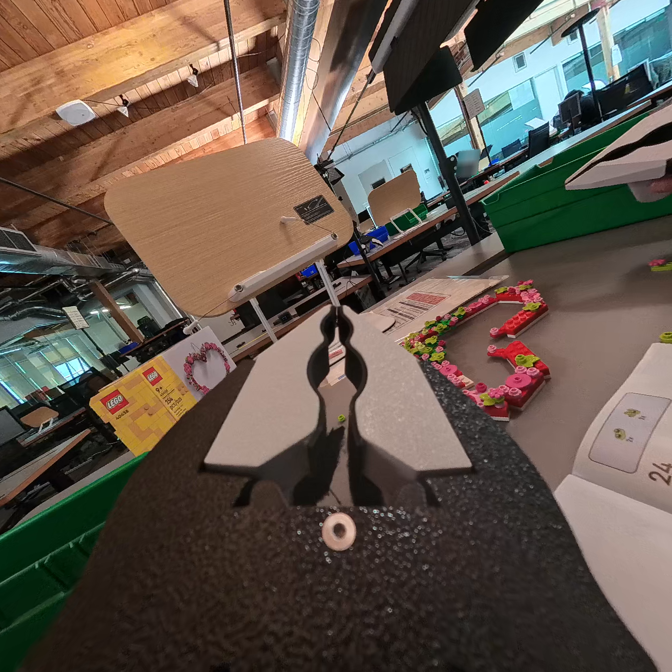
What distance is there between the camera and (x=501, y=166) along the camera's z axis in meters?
4.356

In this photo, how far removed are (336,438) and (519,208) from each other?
437 millimetres

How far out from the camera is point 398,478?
66 mm

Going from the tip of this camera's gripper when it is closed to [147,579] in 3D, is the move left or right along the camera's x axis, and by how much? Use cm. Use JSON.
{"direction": "left", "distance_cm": 3.0}

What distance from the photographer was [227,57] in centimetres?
334.5

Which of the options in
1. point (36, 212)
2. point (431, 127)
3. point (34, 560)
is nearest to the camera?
point (34, 560)

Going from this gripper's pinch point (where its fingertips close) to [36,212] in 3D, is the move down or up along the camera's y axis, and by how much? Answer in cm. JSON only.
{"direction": "up", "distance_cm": 162.6}

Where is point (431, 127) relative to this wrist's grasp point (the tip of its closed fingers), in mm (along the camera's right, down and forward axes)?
(202, -428, 448)

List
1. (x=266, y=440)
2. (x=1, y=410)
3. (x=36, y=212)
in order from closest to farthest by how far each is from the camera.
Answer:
(x=266, y=440)
(x=1, y=410)
(x=36, y=212)

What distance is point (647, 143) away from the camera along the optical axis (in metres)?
0.238

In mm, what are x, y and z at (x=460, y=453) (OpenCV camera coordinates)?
(30, 28, 67)

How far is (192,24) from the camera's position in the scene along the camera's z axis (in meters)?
2.590

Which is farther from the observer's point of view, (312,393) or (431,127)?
(431,127)

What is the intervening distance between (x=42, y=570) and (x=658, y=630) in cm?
29.9

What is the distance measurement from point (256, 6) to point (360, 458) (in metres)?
4.181

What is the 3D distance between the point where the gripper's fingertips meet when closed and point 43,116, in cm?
394.5

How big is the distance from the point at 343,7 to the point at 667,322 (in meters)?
4.159

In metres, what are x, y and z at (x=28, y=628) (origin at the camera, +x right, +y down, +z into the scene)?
(-0.193, 0.183, 0.177)

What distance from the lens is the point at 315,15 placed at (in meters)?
2.383

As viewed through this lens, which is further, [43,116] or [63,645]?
[43,116]

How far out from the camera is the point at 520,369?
0.209 meters

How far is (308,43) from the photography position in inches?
105.70

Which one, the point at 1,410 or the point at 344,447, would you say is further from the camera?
the point at 1,410

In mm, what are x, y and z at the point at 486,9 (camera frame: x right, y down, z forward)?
(266, -576, 498)

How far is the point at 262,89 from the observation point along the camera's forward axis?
12.699ft

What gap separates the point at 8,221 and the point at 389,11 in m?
5.366
